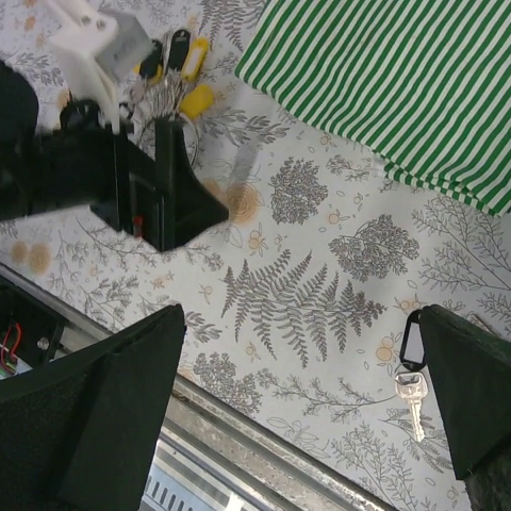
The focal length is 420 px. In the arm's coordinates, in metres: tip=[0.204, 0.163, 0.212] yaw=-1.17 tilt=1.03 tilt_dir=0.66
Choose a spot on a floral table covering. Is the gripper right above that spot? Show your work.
Floral table covering: at (297, 293)
Where the gripper would land: (407, 308)
Gap right in the image ≈ -0.095 m
Gap up in the image ≈ 0.013 m
Image right, in the arm's axes = (cos(yaw), sin(yaw)) = (cos(-1.17), sin(-1.17)) = (0.390, -0.921)
Image up, in the arm's axes = (-sin(yaw), cos(yaw)) = (0.921, 0.390)
Move = gap right × image right + gap up × image up = -0.095 × (0.390, -0.921) + 0.013 × (0.921, 0.390) = (-0.025, 0.093) m
New position = tip + move = (0.204, 0.163) + (-0.025, 0.093) = (0.179, 0.256) m
Distance to move = √((-0.025)² + 0.093²) = 0.096 m
Lined up (within 0.02 m)? 0.096 ≥ 0.02, so no
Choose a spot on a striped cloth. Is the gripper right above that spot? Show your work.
Striped cloth: at (473, 95)
Where the gripper would land: (407, 308)
Gap right in the image ≈ 0.058 m
Gap up in the image ≈ 0.163 m
Image right, in the arm's axes = (cos(yaw), sin(yaw)) = (cos(-1.17), sin(-1.17)) = (0.390, -0.921)
Image up, in the arm's axes = (-sin(yaw), cos(yaw)) = (0.921, 0.390)
Move = gap right × image right + gap up × image up = 0.058 × (0.390, -0.921) + 0.163 × (0.921, 0.390) = (0.173, 0.010) m
New position = tip + move = (0.204, 0.163) + (0.173, 0.010) = (0.377, 0.173) m
Distance to move = √(0.173² + 0.010²) = 0.173 m
Lined up (within 0.02 m)? 0.173 ≥ 0.02, so no
